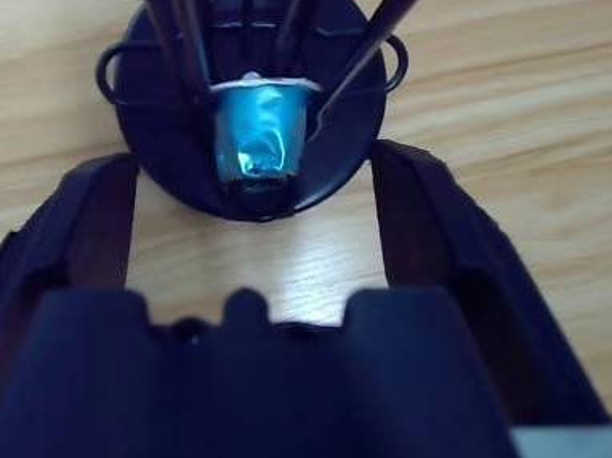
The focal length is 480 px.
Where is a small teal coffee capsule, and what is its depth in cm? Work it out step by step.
Position in the image: (260, 111)
Opposite edges: (256, 184), (266, 79)
Size in pixels = √((266 − 256)² + (184 − 79)²) = 105 px
Real size ≈ 3.5 cm
Depth = focal length × real size ÷ size in pixels = 480 × 3.5 ÷ 105 = 16.0 cm
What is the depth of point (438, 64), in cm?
20.3
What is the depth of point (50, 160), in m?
0.19
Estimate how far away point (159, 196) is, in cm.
19.3
